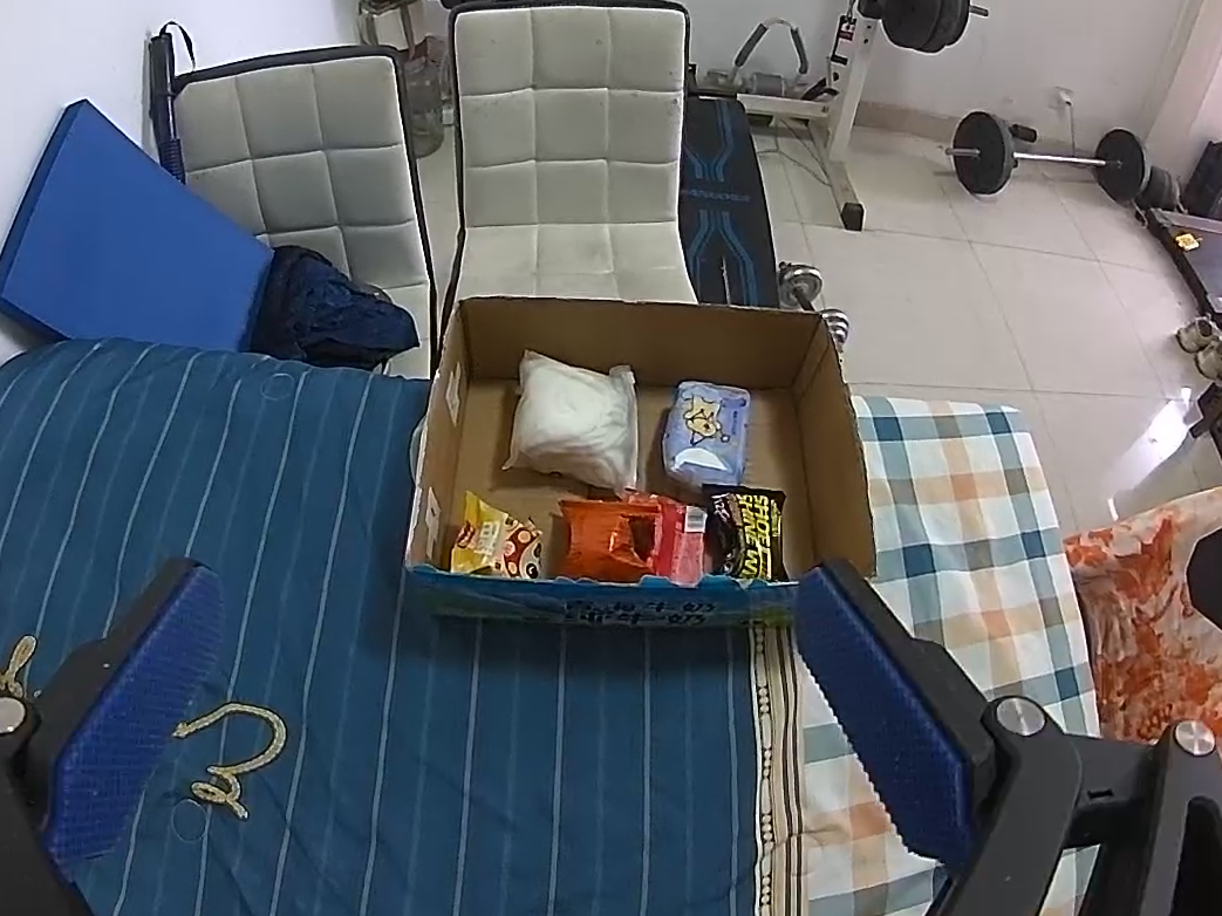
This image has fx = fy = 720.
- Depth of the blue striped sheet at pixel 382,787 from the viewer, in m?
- 0.452 metres
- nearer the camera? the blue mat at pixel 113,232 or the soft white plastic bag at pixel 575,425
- the soft white plastic bag
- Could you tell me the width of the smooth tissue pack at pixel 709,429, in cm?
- 7.6 centimetres
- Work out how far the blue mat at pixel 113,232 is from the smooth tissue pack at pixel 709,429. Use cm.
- 73.2 centimetres
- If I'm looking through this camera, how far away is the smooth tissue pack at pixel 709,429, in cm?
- 59.7 centimetres
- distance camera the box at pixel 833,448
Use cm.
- 54.3 centimetres
